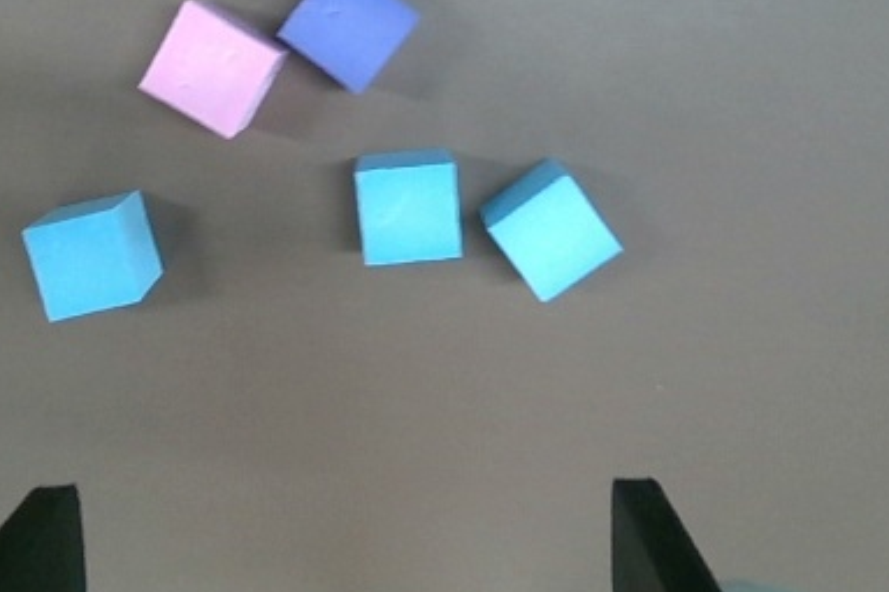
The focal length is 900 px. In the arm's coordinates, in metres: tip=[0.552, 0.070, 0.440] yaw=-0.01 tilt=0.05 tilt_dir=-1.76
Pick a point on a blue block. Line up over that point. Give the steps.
Blue block: at (94, 254)
Going straight down, the gripper lands at: (390, 150)
Gap right in the picture ≈ -0.181 m
Gap up in the picture ≈ -0.055 m
Picture right, in the arm's axes = (cos(yaw), sin(yaw)) = (cos(-0.01), sin(-0.01)) = (1.000, -0.010)
Picture up, in the arm's axes = (-sin(yaw), cos(yaw)) = (0.010, 1.000)
Move = gap right × picture right + gap up × picture up = -0.181 × (1.000, -0.010) + (-0.055) × (0.010, 1.000) = (-0.182, -0.053) m
Target = tip + move = (0.552, 0.070) + (-0.182, -0.053) = (0.370, 0.017) m
Distance to move = √((-0.182)² + (-0.053)²) = 0.190 m
Lined up before the move (within 0.02 m)? 0.190 ≥ 0.02, so no
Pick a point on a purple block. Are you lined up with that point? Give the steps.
Purple block: at (347, 26)
Going straight down, the gripper lands at: (390, 150)
Gap right in the picture ≈ -0.024 m
Gap up in the picture ≈ 0.081 m
Picture right, in the arm's axes = (cos(yaw), sin(yaw)) = (cos(-0.01), sin(-0.01)) = (1.000, -0.010)
Picture up, in the arm's axes = (-sin(yaw), cos(yaw)) = (0.010, 1.000)
Move = gap right × picture right + gap up × picture up = -0.024 × (1.000, -0.010) + 0.081 × (0.010, 1.000) = (-0.023, 0.081) m
Target = tip + move = (0.552, 0.070) + (-0.023, 0.081) = (0.529, 0.151) m
Distance to move = √((-0.023)² + 0.081²) = 0.084 m
Lined up (within 0.02 m)? 0.084 ≥ 0.02, so no
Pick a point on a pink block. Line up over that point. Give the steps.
Pink block: at (212, 68)
Going straight down, the gripper lands at: (390, 150)
Gap right in the picture ≈ -0.105 m
Gap up in the picture ≈ 0.058 m
Picture right, in the arm's axes = (cos(yaw), sin(yaw)) = (cos(-0.01), sin(-0.01)) = (1.000, -0.010)
Picture up, in the arm's axes = (-sin(yaw), cos(yaw)) = (0.010, 1.000)
Move = gap right × picture right + gap up × picture up = -0.105 × (1.000, -0.010) + 0.058 × (0.010, 1.000) = (-0.104, 0.059) m
Target = tip + move = (0.552, 0.070) + (-0.104, 0.059) = (0.448, 0.129) m
Distance to move = √((-0.104)² + 0.059²) = 0.120 m
Lined up before the move (within 0.02 m)? 0.120 ≥ 0.02, so no
